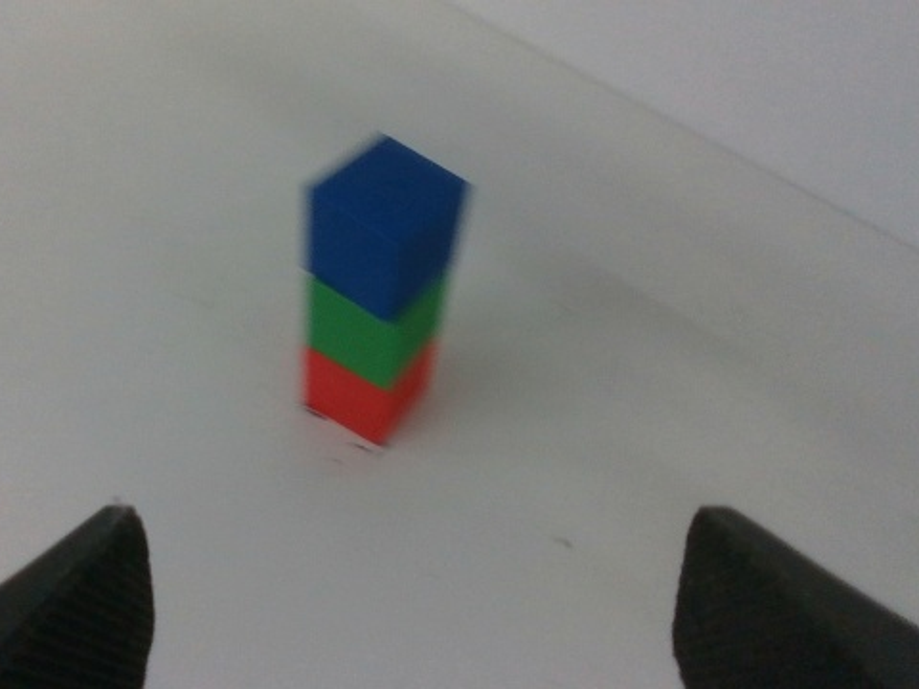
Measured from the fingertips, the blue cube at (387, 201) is 256 mm away.
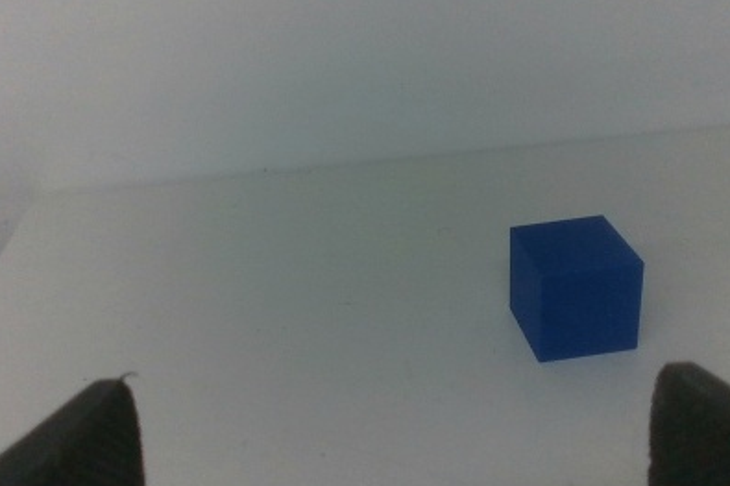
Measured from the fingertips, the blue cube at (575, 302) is 290 mm away.
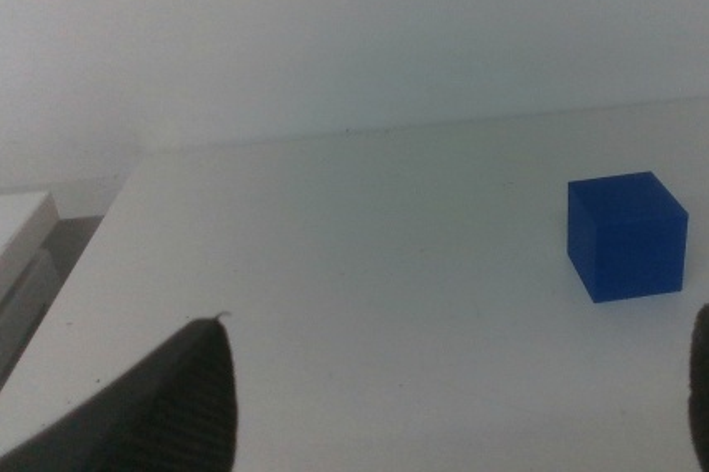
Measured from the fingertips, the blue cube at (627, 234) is 285 mm away.
